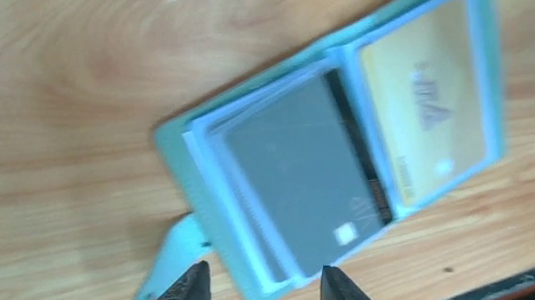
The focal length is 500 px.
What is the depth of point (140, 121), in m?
0.186
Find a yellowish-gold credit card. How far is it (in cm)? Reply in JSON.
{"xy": [417, 60], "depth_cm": 21.4}
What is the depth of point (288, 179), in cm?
21.0
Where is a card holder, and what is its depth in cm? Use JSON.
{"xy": [309, 157], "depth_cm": 21.0}
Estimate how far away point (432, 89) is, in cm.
22.3
